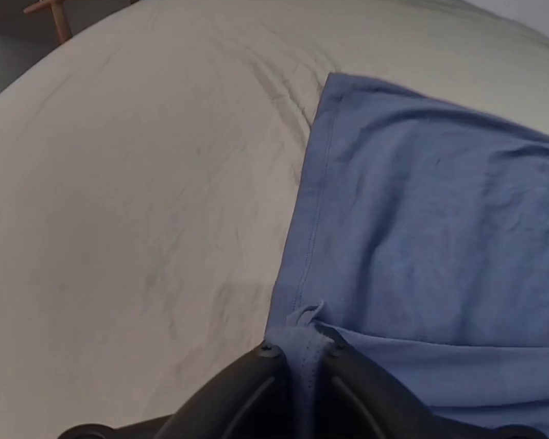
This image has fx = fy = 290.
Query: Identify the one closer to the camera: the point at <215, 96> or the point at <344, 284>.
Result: the point at <344, 284>
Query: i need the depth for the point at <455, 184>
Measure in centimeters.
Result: 23 centimetres
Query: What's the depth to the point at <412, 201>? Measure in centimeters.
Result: 22 centimetres
